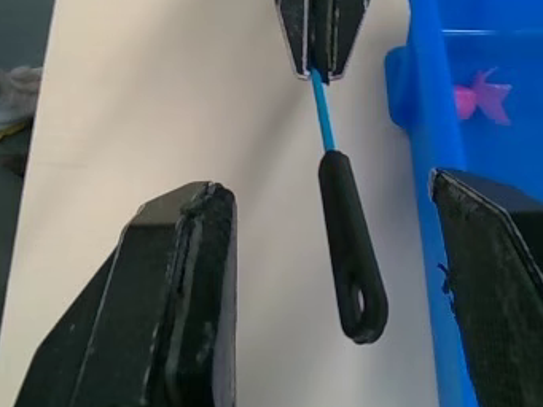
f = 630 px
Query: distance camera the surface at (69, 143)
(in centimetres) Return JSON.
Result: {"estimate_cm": 31.3}
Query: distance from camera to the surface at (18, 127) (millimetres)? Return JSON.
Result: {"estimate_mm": 1021}
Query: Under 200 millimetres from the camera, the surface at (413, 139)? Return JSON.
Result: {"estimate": false}
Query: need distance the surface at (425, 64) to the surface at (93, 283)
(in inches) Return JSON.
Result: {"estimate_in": 6.8}
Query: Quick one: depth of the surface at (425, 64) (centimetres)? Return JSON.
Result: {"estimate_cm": 21.5}
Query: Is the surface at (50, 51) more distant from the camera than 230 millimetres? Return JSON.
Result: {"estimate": true}
